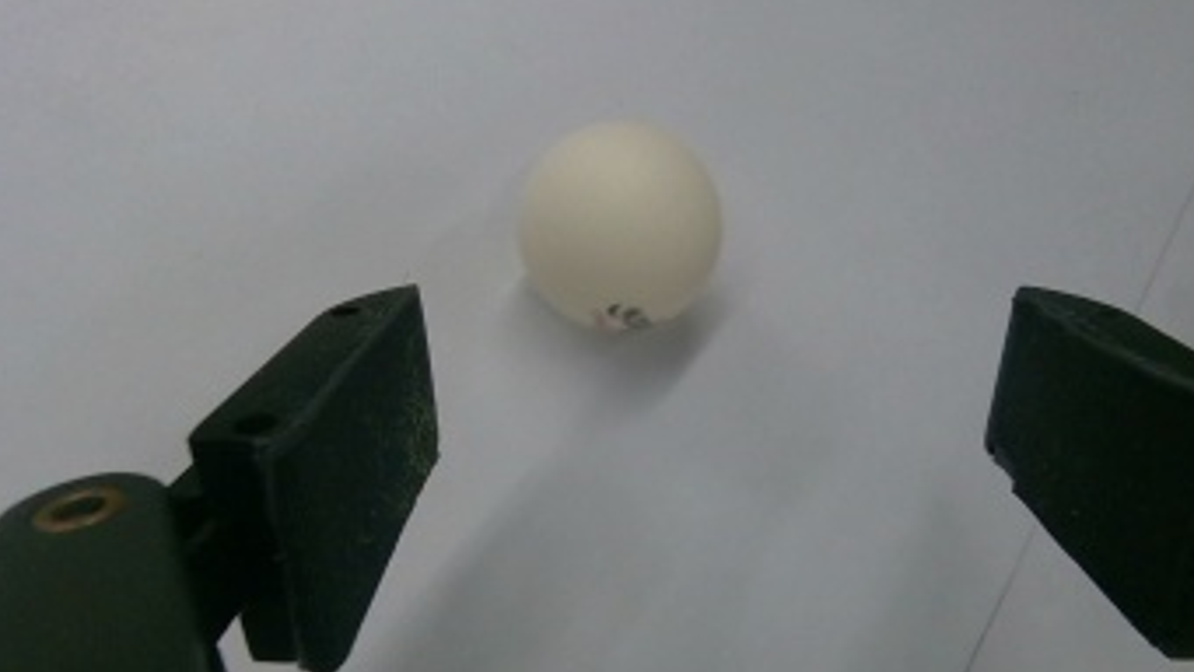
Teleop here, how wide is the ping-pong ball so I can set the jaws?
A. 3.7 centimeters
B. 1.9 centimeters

A

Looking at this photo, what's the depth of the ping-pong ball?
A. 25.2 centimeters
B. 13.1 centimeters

B

